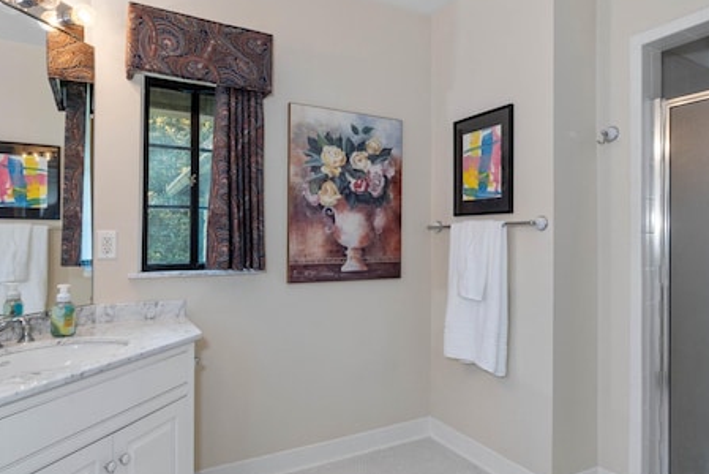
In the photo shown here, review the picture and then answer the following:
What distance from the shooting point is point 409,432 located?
2701mm

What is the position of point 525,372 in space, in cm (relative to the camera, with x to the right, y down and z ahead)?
(83, 66, 214)

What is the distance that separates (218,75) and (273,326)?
1.25 m

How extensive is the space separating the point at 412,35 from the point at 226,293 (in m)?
1.88

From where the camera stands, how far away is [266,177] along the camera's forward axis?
7.61 ft

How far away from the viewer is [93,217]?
1.95 meters

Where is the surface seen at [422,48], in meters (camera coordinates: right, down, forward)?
(0.42, -1.16, 2.80)

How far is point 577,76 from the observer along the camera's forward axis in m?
2.11

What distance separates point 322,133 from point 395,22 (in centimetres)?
87

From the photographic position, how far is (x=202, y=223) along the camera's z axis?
2.20 m

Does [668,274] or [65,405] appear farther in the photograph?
[668,274]

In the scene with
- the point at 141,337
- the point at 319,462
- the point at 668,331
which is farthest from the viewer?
the point at 319,462

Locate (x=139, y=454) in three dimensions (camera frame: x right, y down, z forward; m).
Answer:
(-0.70, 0.71, 1.46)

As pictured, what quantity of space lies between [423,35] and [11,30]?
81.4 inches

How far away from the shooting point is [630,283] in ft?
6.67

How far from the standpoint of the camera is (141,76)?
6.78 ft

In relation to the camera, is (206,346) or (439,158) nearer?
(206,346)

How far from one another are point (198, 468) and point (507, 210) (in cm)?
197

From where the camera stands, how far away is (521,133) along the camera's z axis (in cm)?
218

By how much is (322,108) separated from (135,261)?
1215 mm

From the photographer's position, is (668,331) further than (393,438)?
No

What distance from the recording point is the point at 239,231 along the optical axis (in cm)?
215

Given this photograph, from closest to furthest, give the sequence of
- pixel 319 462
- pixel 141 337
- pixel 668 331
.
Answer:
pixel 141 337 → pixel 668 331 → pixel 319 462
